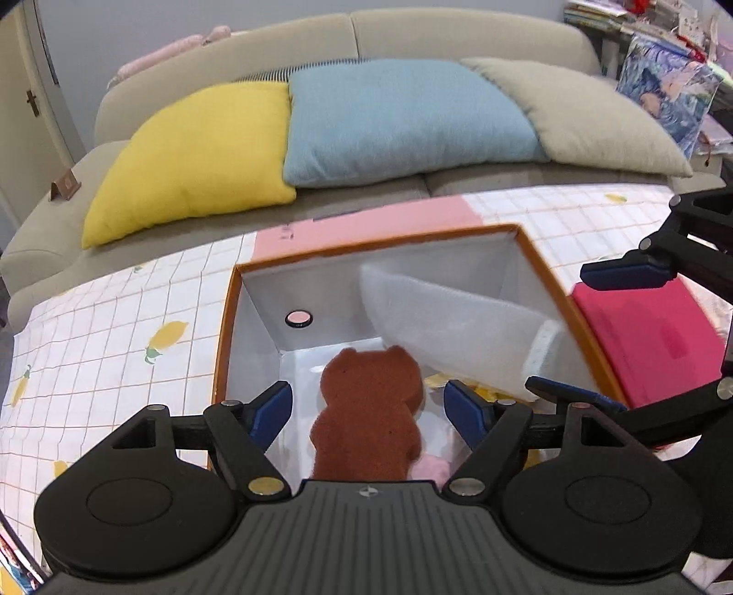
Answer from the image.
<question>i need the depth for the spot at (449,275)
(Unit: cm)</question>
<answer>The distance from the camera to the spot at (449,275) is 26.1 cm.</answer>
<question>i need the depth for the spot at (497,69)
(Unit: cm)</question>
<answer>The distance from the camera to the spot at (497,69) is 56.9 cm.</answer>
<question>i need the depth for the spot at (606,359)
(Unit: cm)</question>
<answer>The distance from the camera to the spot at (606,359) is 15.6 cm.</answer>
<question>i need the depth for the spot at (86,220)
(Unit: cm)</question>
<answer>The distance from the camera to the spot at (86,220) is 45.9 cm.</answer>
